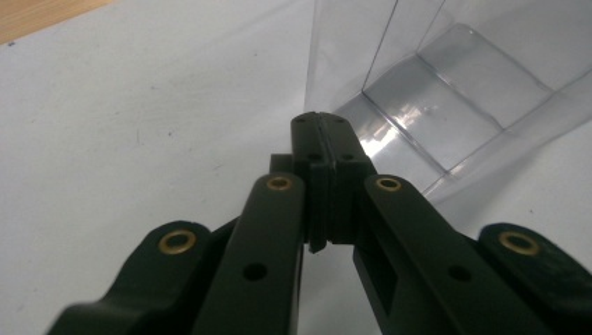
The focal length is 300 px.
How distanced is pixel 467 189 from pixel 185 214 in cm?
12.2

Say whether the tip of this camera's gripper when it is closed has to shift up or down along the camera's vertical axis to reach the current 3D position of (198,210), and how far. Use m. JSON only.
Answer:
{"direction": "down", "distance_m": 0.022}

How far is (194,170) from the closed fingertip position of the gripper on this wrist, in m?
0.054

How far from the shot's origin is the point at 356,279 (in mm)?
117

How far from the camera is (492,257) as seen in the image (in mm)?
61

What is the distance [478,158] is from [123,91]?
0.562ft

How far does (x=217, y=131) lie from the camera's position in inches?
5.48

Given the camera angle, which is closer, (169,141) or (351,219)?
(351,219)

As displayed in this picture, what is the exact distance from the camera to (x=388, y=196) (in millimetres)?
76

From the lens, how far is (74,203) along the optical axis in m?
0.123

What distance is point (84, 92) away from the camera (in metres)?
0.145

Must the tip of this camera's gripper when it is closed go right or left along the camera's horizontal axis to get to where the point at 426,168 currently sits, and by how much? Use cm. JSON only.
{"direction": "right", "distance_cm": 5.4}

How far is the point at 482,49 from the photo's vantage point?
0.166 meters

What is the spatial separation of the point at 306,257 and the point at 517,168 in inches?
4.16

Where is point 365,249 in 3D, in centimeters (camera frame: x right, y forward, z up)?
(1.9, 8.5, -2.3)

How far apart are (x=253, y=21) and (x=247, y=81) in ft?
0.137

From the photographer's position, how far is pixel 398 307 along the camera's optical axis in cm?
6.3

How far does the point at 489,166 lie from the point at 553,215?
0.032m

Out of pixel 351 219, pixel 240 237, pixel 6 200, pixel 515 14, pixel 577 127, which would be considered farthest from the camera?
pixel 515 14

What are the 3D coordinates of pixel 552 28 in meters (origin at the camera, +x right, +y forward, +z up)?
(0.149, 0.175, 0.081)

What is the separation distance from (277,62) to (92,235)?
0.114 m

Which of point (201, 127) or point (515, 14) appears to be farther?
point (515, 14)

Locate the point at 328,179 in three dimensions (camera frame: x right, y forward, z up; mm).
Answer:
(9, 87, -3)

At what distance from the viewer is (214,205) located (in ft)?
0.412

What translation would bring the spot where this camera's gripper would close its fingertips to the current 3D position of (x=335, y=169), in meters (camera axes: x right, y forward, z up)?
(0.007, -0.022, -0.005)

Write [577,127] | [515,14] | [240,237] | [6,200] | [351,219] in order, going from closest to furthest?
[240,237]
[351,219]
[6,200]
[577,127]
[515,14]

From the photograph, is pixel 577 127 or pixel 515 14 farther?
pixel 515 14
